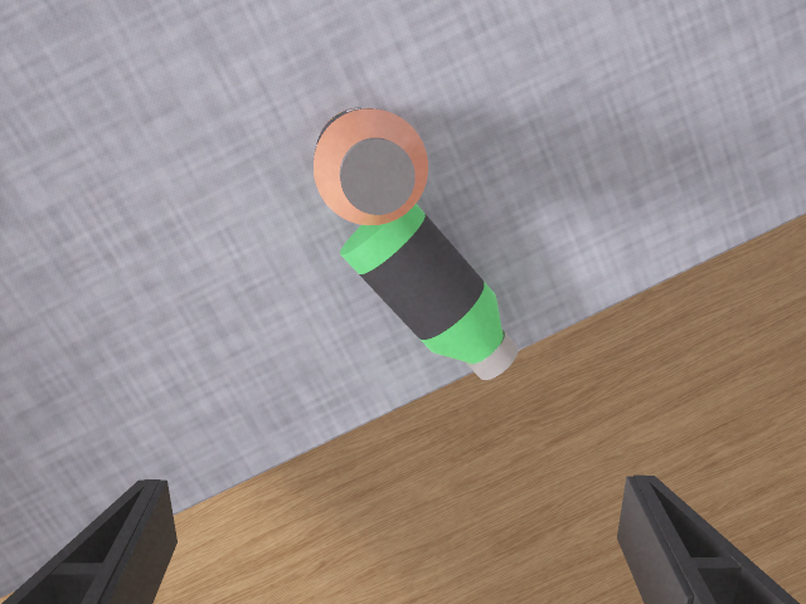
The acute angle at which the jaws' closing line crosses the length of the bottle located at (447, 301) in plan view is 49 deg.
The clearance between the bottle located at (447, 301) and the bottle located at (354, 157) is 0.2 in.
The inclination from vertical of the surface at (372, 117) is 27 deg.
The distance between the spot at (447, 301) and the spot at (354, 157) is 5.1 in.
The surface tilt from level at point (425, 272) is 10 deg.
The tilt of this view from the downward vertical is 17 deg.
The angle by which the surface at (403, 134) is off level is 63 deg.
